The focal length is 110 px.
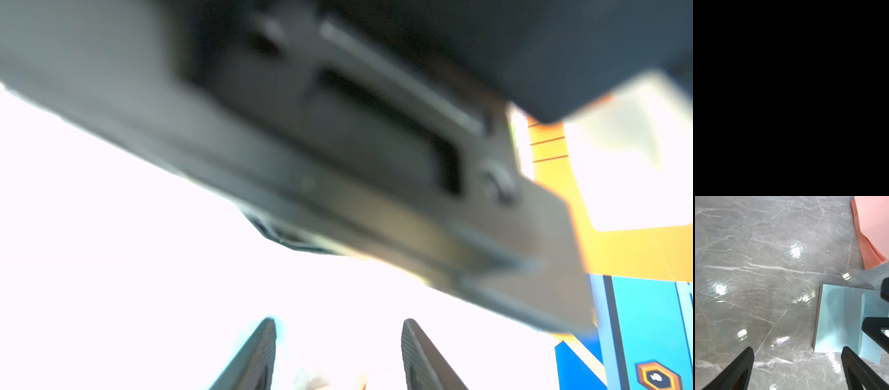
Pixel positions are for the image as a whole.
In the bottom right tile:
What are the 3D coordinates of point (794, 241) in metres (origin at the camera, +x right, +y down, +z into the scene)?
(0.003, -0.052, 0.117)

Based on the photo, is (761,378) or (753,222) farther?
(761,378)

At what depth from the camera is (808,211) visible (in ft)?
0.378

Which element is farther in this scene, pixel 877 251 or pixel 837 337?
pixel 837 337

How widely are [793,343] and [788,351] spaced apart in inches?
0.43

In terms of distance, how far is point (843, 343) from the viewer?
12.9 cm

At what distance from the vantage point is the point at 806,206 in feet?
0.374

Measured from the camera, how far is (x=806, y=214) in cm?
11.5

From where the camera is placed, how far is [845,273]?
129 mm

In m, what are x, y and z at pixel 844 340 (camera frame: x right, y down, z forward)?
(0.063, 0.053, 0.128)

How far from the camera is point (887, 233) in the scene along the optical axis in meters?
0.116

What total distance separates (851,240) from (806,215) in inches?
2.35

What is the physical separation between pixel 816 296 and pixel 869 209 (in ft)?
0.359

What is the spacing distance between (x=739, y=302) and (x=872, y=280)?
16.4 centimetres

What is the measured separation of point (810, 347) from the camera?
0.135 meters

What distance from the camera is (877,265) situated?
4.48 inches

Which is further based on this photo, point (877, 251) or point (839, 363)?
point (839, 363)

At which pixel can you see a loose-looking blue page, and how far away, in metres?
(871,347), 0.120 metres
